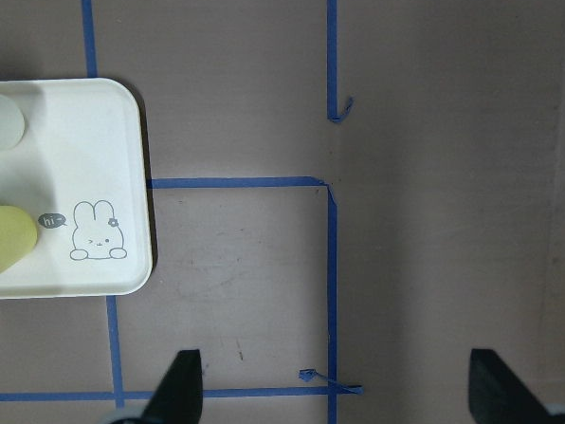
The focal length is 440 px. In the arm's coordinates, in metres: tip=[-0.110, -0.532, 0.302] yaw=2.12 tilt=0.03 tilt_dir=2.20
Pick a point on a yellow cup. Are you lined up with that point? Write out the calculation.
Yellow cup: at (17, 227)
Going straight down, the gripper lands at: (310, 222)
Gap right in the picture ≈ -0.285 m
Gap up in the picture ≈ 0.009 m
Picture right, in the arm's axes = (cos(yaw), sin(yaw)) = (cos(2.12), sin(2.12)) = (-0.522, 0.853)
Picture up, in the arm's axes = (-sin(yaw), cos(yaw)) = (-0.853, -0.522)
Move = gap right × picture right + gap up × picture up = -0.285 × (-0.522, 0.853) + 0.009 × (-0.853, -0.522) = (0.141, -0.248) m
Goal = tip + move = (-0.110, -0.532) + (0.141, -0.248) = (0.031, -0.780) m
Length of the move = √(0.141² + (-0.248)²) = 0.285 m
Lined up (within 0.02 m)? 0.285 ≥ 0.02, so no
